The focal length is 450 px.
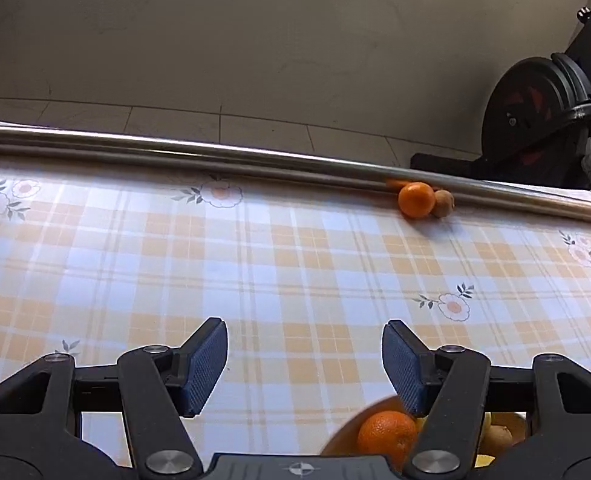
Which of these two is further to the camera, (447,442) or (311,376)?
(311,376)

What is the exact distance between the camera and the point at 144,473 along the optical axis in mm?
60

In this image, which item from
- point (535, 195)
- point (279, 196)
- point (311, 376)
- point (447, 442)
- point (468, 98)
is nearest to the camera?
point (447, 442)

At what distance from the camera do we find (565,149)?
42.65 inches

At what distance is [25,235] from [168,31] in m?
1.126

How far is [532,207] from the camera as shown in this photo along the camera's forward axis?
1.670ft

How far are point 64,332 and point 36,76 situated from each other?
52.66 inches

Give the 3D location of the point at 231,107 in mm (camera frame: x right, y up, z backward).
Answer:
(-212, 438, -1452)

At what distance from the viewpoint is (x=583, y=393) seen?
7.6 centimetres

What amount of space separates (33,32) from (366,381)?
4.665ft

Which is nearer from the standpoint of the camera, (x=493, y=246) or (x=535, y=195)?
(x=493, y=246)

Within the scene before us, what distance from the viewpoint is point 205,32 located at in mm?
1253

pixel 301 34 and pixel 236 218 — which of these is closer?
pixel 236 218

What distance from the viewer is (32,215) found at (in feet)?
1.086

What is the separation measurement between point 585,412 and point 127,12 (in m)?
1.421

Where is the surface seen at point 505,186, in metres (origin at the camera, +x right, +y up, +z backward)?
(0.250, 0.063, -0.497)

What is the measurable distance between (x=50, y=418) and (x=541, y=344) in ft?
1.305

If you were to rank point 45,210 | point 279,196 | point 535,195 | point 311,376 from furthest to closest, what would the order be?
1. point 535,195
2. point 279,196
3. point 45,210
4. point 311,376

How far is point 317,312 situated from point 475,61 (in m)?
1.410

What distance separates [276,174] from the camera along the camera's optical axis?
0.433 m

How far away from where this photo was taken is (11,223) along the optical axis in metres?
0.319

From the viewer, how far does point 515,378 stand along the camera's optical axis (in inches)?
3.59

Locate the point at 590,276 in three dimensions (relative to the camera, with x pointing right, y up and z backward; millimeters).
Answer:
(346, -46, -450)
